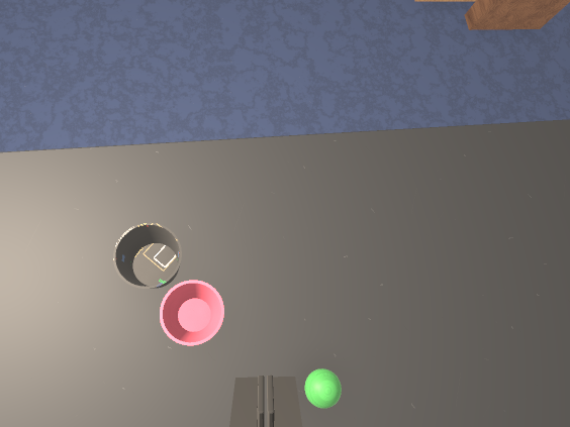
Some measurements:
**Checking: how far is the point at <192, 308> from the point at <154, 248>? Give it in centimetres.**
8.9

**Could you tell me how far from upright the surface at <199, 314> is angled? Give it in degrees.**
90

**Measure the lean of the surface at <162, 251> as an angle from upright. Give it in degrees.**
89

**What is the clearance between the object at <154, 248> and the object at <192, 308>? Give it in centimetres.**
1.3

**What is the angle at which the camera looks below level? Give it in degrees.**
71

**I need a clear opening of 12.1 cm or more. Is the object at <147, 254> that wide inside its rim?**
no

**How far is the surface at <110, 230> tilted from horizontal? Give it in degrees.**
0

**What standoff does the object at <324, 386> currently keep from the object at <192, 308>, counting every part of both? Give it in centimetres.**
12.7

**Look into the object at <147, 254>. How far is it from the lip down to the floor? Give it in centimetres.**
7.0

